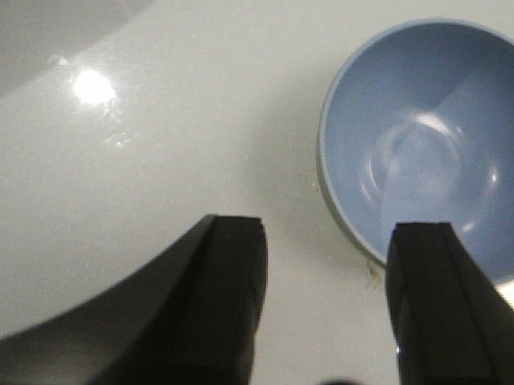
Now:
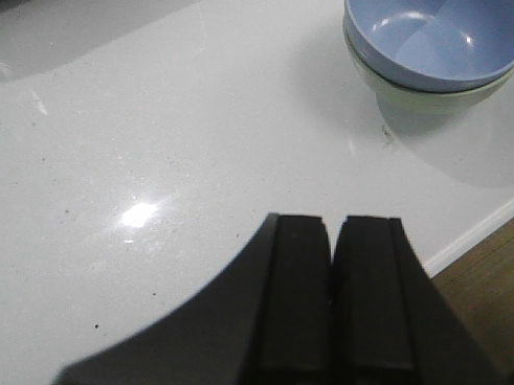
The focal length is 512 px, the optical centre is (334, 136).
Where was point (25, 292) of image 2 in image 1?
out of view
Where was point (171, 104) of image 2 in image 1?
[74, 224]
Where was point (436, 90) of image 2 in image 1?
hidden
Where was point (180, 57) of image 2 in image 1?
[82, 142]
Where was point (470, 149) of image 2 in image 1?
hidden
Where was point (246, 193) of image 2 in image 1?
hidden
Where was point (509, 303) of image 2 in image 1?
hidden
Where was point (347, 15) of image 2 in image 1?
[322, 183]
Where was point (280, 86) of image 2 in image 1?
[227, 194]
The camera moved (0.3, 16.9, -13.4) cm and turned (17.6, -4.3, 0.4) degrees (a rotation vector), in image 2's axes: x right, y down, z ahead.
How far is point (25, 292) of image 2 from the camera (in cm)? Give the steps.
Match in image 1: out of view, so can't triangulate
Depth ≈ 33.7 cm
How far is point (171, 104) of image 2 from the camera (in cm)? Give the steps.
Match in image 1: (74, 224)
Lens distortion: small
With the camera's turn undone = (74, 224) rotated by (-17.6, 4.3, -0.4) degrees = (97, 396)
Disparity in y = 396 − 104 = 292 px
Pixels from centre = 396 − 136 = 260 px
Depth = (focal length × move down − pixels from centre × move ahead) ÷ disparity = (512 × 16.9 − 260 × (-13.4)) ÷ 292 = (8652.8 − (-3484)) ÷ 292 = 12136.8 ÷ 292 = 41.6 cm
